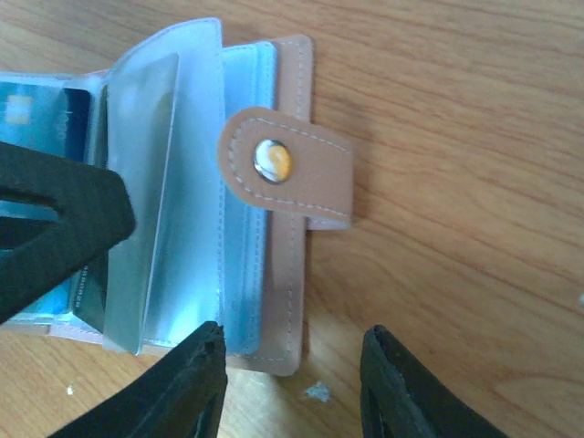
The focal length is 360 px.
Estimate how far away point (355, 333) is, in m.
0.10
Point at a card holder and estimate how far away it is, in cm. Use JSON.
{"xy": [189, 105], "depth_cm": 10.3}
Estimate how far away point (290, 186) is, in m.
0.08
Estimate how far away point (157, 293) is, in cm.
10.7
